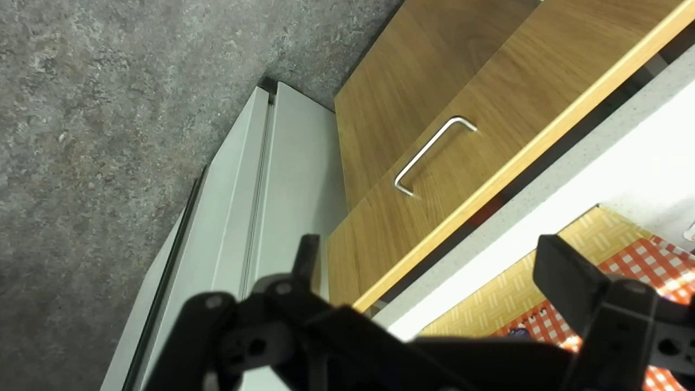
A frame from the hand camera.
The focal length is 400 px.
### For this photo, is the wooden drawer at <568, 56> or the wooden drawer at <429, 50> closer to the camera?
It looks like the wooden drawer at <568, 56> is nearer.

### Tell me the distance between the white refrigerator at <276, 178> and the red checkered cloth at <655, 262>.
Around 61.6 cm.

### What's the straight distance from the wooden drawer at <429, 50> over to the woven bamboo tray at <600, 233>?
It's about 49.6 cm.

